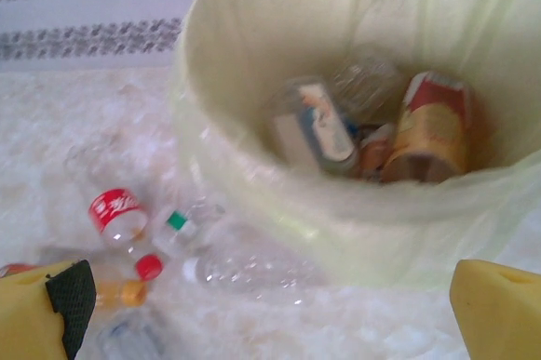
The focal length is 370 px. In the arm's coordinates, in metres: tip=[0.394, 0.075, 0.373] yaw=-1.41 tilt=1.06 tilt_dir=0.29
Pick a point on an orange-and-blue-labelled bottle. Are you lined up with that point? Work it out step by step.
Orange-and-blue-labelled bottle: pixel (313, 127)
Spot straight below the gripper: (349, 358)
Gap right in the image: about -0.001 m
Gap up in the image: about 0.174 m
Image right, in the arm's axes = (cos(yaw), sin(yaw)) = (cos(-1.41), sin(-1.41)) = (0.160, -0.987)
Image up, in the arm's axes = (-sin(yaw), cos(yaw)) = (0.987, 0.160)
Move = gap right * image right + gap up * image up = -0.001 * (0.160, -0.987) + 0.174 * (0.987, 0.160) = (0.172, 0.029) m
New position = tip + move = (0.394, 0.075) + (0.172, 0.029) = (0.566, 0.104) m
Distance to move = sqrt(0.172^2 + 0.029^2) = 0.174 m
Lined up (within 0.02 m)? 0.174 >= 0.02, so no
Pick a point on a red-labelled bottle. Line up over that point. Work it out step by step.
Red-labelled bottle: pixel (116, 209)
Spot straight below the gripper: (349, 358)
Gap right in the image: about -0.271 m
Gap up in the image: about 0.170 m
Image right, in the arm's axes = (cos(yaw), sin(yaw)) = (cos(-1.41), sin(-1.41)) = (0.160, -0.987)
Image up, in the arm's axes = (-sin(yaw), cos(yaw)) = (0.987, 0.160)
Move = gap right * image right + gap up * image up = -0.271 * (0.160, -0.987) + 0.170 * (0.987, 0.160) = (0.124, 0.295) m
New position = tip + move = (0.394, 0.075) + (0.124, 0.295) = (0.518, 0.370) m
Distance to move = sqrt(0.124^2 + 0.295^2) = 0.320 m
Already lined up (within 0.02 m)? 0.320 >= 0.02, so no
